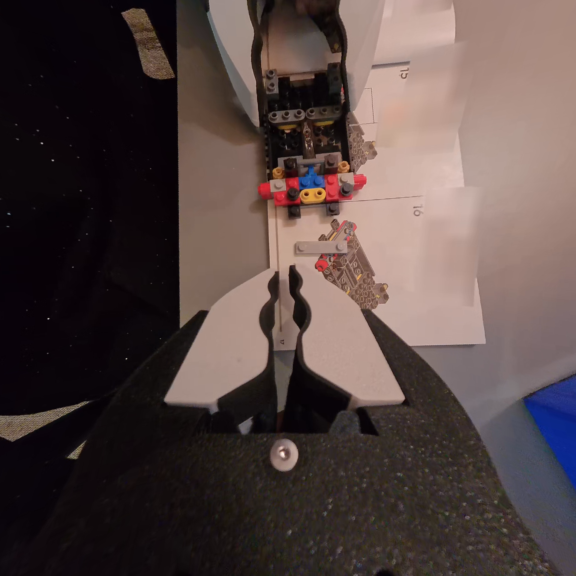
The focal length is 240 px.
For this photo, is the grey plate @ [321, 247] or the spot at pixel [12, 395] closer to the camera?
the grey plate @ [321, 247]
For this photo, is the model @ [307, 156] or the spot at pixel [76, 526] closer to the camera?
the spot at pixel [76, 526]
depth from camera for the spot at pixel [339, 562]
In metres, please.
0.037 m
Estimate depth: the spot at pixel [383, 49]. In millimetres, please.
167 mm
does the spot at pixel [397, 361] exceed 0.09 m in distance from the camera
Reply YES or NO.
NO
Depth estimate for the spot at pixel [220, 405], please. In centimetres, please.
6.3 cm
